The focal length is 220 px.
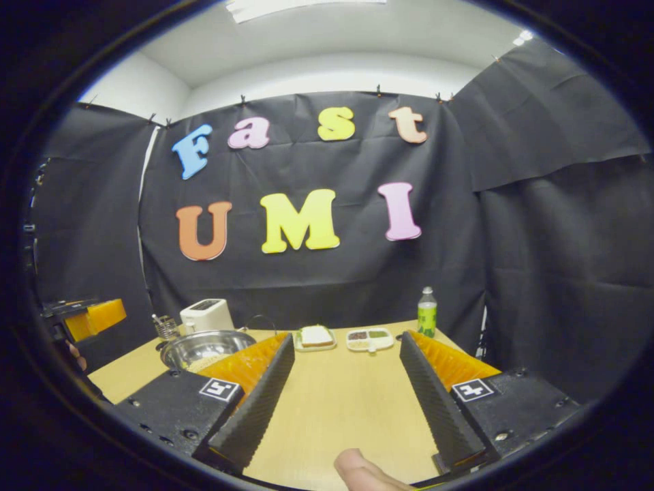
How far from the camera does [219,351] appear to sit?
0.56 m

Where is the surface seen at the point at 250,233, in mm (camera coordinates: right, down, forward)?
(-359, -64, 980)

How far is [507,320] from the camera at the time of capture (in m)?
0.71

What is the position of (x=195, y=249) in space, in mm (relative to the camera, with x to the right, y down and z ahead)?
(-634, 16, 922)

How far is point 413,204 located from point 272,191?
2.232 feet

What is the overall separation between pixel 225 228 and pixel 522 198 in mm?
1325

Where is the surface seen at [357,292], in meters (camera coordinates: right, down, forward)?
(0.140, 0.241, 0.971)

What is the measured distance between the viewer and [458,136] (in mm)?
946

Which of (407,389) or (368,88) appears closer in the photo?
(407,389)

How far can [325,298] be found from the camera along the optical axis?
3.182ft

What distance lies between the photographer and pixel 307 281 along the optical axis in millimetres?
979

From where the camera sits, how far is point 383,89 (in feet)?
3.49

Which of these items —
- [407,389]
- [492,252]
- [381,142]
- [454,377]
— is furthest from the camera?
[381,142]

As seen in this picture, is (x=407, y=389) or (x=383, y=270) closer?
(x=407, y=389)

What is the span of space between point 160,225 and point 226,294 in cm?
52.9

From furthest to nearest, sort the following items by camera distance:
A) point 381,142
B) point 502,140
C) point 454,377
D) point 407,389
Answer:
1. point 381,142
2. point 502,140
3. point 407,389
4. point 454,377

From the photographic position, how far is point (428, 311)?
0.60 metres

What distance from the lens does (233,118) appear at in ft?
3.17

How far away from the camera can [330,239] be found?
39.36 inches

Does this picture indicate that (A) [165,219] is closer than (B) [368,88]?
Yes

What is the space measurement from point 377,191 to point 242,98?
105.8cm

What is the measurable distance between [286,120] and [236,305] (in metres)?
1.12

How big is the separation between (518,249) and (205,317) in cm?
125.3
